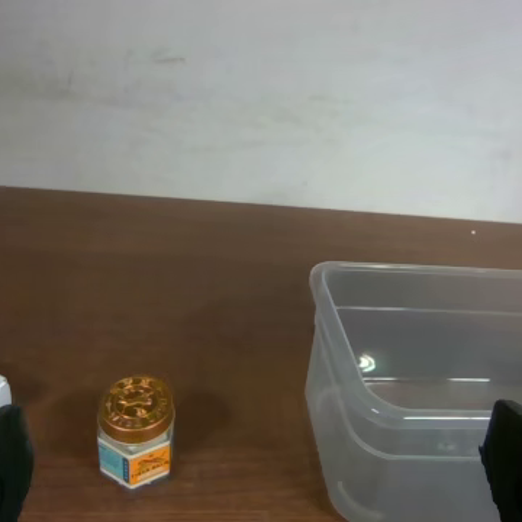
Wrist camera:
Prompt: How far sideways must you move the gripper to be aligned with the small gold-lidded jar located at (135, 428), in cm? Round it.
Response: left by 6 centimetres

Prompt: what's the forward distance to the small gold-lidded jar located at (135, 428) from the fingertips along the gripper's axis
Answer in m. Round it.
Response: 0.11 metres

